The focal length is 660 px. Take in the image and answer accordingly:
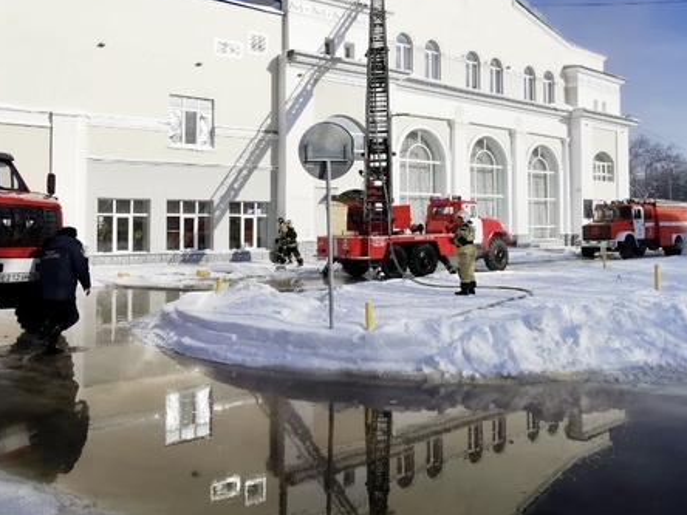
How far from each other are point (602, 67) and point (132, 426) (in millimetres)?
49268

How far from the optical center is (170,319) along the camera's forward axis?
11744mm

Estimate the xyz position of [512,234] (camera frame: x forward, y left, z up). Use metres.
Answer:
(40.75, -10.58, 1.53)

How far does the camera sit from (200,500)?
463 cm

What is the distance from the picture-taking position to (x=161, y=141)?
27.2 metres

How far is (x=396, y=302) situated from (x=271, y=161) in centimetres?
1889

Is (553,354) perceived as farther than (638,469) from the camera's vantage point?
Yes

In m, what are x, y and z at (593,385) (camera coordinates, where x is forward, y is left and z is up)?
(7.70, -2.90, -1.47)

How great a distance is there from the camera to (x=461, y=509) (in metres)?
4.46

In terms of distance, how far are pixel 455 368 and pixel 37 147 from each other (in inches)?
837

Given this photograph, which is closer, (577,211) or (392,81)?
(392,81)

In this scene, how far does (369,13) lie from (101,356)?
27660 millimetres

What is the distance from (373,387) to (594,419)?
8.15 ft

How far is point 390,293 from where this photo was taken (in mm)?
14893

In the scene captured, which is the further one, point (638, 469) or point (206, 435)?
point (206, 435)

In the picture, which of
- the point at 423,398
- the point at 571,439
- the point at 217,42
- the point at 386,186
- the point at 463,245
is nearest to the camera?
the point at 571,439

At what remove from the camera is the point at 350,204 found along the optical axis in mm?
21504

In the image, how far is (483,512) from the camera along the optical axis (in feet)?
14.4

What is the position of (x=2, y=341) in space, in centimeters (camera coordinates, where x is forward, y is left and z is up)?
(1057, 540, -129)

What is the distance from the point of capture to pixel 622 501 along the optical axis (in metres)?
4.52

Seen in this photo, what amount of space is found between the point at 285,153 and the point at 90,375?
897 inches

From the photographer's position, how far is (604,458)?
537 cm

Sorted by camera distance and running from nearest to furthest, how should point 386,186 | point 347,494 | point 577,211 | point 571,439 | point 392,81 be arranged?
point 347,494, point 571,439, point 386,186, point 392,81, point 577,211
